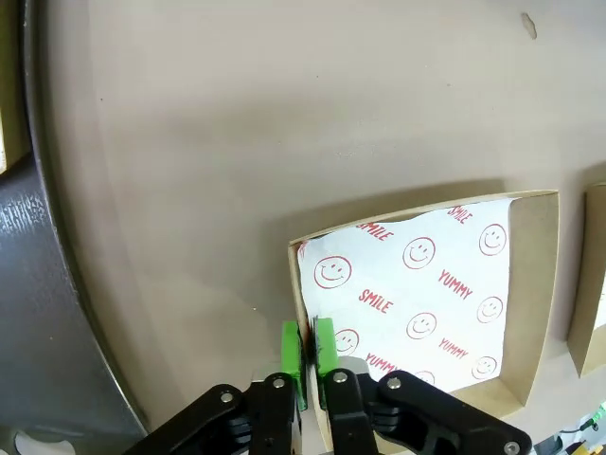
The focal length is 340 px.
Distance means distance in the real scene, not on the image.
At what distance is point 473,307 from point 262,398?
0.137 m

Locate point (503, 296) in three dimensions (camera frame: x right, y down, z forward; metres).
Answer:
(0.118, 0.038, 0.175)

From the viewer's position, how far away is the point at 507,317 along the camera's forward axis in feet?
0.583

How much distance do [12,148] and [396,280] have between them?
0.195 metres

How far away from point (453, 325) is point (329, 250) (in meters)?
0.087

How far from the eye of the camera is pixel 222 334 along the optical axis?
176 millimetres

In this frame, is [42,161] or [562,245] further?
[562,245]

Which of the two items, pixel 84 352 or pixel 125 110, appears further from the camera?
pixel 84 352

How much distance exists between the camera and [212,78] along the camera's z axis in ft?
0.462

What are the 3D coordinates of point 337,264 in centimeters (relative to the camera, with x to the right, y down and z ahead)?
(1.7, 1.5, 16.0)

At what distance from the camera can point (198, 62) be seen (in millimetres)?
138

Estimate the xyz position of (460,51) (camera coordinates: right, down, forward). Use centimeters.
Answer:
(7.9, -9.0, 14.2)

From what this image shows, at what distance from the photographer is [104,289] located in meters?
0.165

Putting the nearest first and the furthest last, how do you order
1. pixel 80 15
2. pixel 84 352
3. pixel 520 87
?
pixel 80 15 → pixel 520 87 → pixel 84 352

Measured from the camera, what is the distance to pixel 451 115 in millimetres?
151

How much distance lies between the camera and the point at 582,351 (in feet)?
0.553

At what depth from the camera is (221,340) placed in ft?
0.580

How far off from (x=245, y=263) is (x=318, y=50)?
10.6 cm

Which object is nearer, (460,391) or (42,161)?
(42,161)

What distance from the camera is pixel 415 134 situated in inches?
6.03

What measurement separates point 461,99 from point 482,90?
0.047 feet

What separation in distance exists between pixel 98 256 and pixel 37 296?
0.188 feet

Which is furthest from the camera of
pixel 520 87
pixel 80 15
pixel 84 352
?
pixel 84 352
